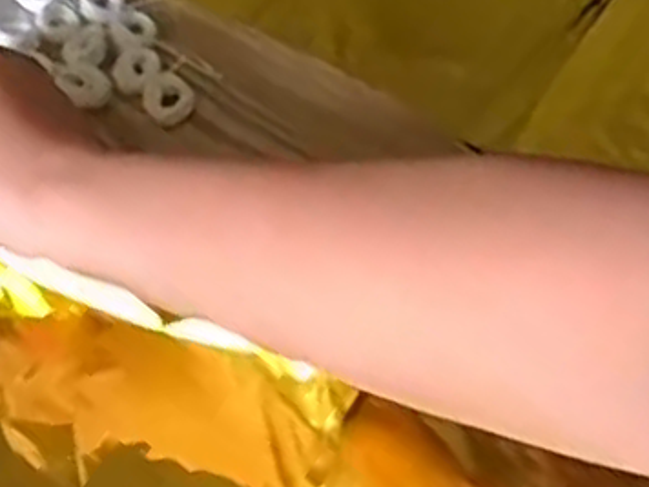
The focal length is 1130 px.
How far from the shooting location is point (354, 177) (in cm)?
32.9

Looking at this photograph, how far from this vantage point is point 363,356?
33.9 centimetres

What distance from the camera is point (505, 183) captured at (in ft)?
1.030

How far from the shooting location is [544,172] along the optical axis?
0.313m

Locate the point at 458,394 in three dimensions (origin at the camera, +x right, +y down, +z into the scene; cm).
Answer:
(3.6, 4.2, 33.9)

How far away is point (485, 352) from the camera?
32.7 centimetres

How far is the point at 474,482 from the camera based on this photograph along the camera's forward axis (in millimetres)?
411

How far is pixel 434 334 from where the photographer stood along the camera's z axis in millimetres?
326

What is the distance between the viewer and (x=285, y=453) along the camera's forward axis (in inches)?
15.90

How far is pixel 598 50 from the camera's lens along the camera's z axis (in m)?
0.524
